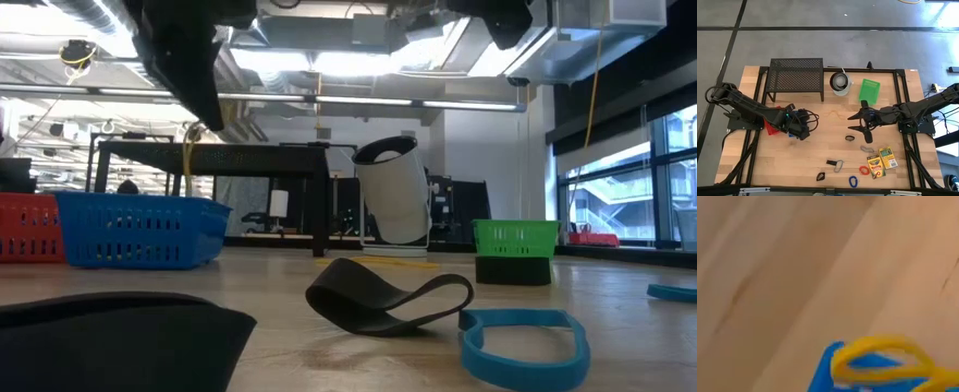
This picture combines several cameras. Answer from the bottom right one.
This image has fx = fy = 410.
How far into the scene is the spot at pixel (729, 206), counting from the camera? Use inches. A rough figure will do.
13 in
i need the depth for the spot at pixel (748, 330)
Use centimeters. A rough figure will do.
30 cm
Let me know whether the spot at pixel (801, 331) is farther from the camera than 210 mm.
yes
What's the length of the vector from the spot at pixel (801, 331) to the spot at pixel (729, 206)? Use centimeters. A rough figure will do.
12 cm
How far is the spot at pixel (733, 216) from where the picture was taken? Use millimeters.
336 mm
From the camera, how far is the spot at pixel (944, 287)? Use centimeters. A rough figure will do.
25 cm
